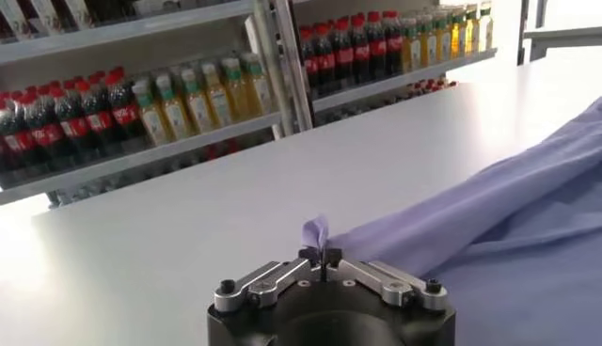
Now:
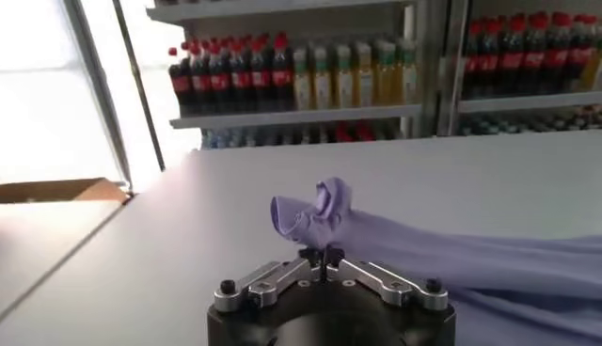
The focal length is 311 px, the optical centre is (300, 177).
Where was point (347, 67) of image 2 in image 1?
[196, 90]
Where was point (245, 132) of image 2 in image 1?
[105, 184]
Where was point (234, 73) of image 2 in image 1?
[64, 122]
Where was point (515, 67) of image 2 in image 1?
[350, 61]
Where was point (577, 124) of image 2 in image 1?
[413, 97]
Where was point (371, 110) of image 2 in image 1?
[234, 127]
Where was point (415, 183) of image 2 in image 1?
[260, 192]
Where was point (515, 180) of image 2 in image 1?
[354, 161]
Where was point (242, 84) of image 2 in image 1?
[77, 132]
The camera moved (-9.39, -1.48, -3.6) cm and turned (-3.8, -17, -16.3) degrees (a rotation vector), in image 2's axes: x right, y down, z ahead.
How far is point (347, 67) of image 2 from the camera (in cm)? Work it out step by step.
Match in image 1: (196, 90)
Lens distortion: small
With the camera's turn undone = (196, 90) rotated by (3.8, 17, 16.3) degrees = (320, 59)
Shift in x = 320 - 347 = -27 px
Pixels from centre = 320 - 300 = 20 px
Depth = (focal length * move right - pixels from centre * move ahead) / shift = (311 * (-9.39) - 20 * (-3.6)) / (-27) = (-2920.29 - (-72)) / (-27) = -2848.29 / (-27) = 105.5 cm
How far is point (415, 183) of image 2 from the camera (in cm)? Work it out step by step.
Match in image 1: (260, 192)
Lens distortion: small
With the camera's turn undone = (260, 192) rotated by (3.8, 17, 16.3) degrees = (352, 173)
Shift in x = 352 - 415 = -63 px
Pixels from centre = 352 - 300 = 52 px
Depth = (focal length * move right - pixels from centre * move ahead) / shift = (311 * (-9.39) - 52 * (-3.6)) / (-63) = (-2920.29 - (-187.2)) / (-63) = -2733.09 / (-63) = 43.4 cm
